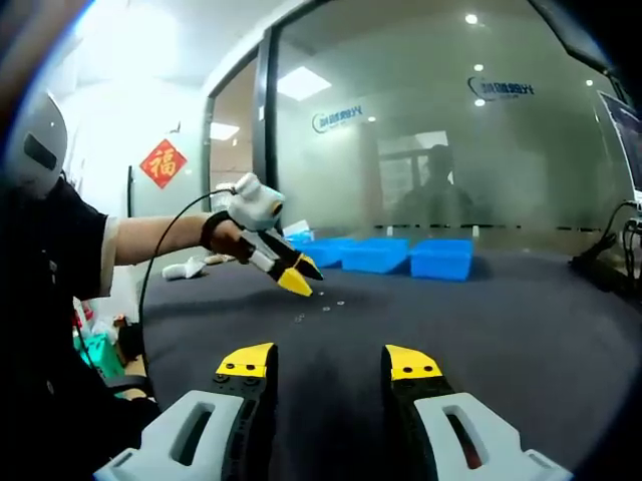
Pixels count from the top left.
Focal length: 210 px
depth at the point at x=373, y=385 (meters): 0.13
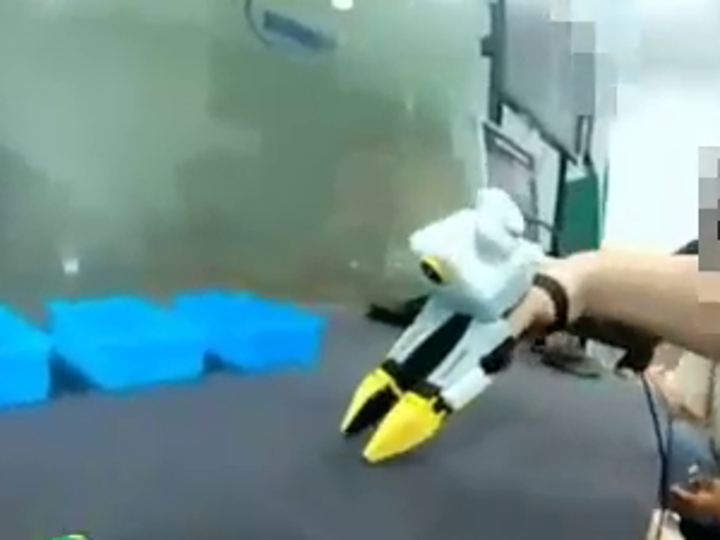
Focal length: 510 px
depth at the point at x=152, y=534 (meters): 0.22
